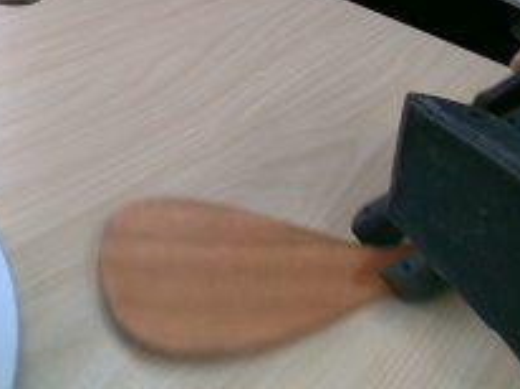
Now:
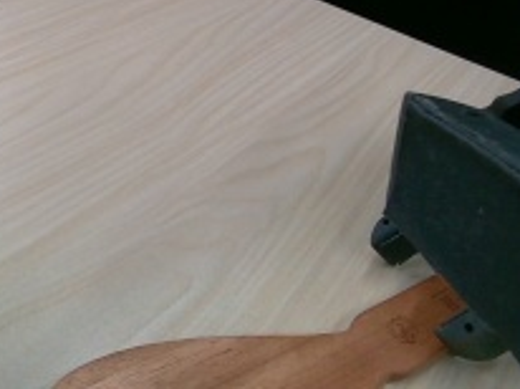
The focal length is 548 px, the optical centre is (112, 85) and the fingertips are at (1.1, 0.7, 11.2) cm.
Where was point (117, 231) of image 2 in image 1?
[160, 205]
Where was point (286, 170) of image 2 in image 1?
[320, 158]
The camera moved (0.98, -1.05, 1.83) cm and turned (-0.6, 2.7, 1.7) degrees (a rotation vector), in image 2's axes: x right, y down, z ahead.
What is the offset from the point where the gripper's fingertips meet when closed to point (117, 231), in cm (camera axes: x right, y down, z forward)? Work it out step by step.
In image 1: (160, 205)
Lens distortion: small
Without the rotation = (160, 205) rotated by (0.6, -2.7, -1.7) degrees = (137, 198)
Parallax in y = 198 − 231 = -33 px
Pixels from centre = 198 − 85 = 113 px
Depth = (focal length × move down − pixels from centre × move ahead) ÷ parallax = (548 × (-1.05) − 113 × 1.83) ÷ (-33) = (-575.4 − 206.79) ÷ (-33) = -782.19 ÷ (-33) = 23.7 cm
Right of the camera = (x − centre x) × depth ÷ focal length = (117 − 112) × 23.7 ÷ 548 = 0.2 cm
Down from the camera = (y − centre y) × depth ÷ focal length = (231 − 85) × 23.7 ÷ 548 = 6.3 cm
Offset = (right, down, depth) − fingertips = (0.2, 6.3, 23.7) − (1.1, 0.7, 11.2) = (-0.9, 5.6, 12.5) cm
Would closing now pinch that exact spot? no
